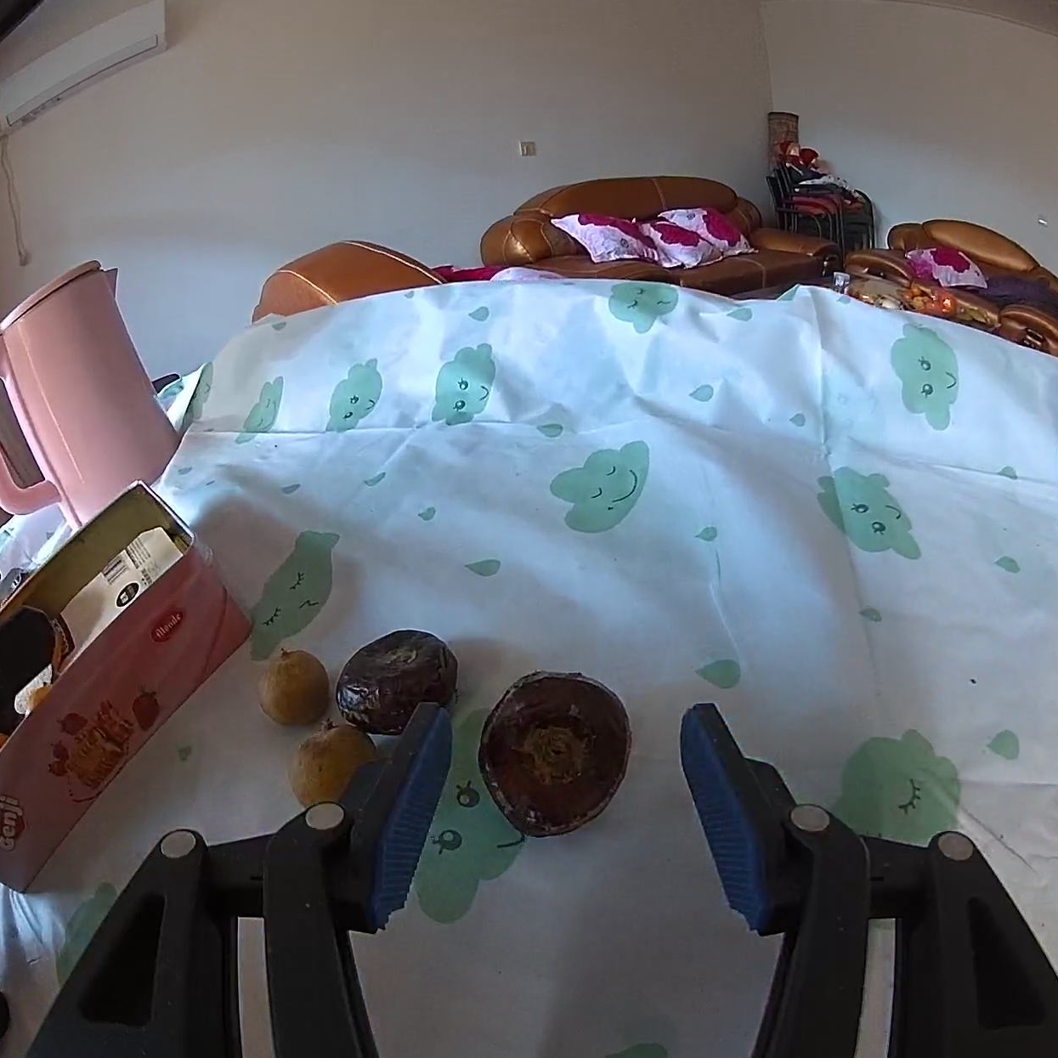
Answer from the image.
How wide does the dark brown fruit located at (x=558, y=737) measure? 3.7 centimetres.
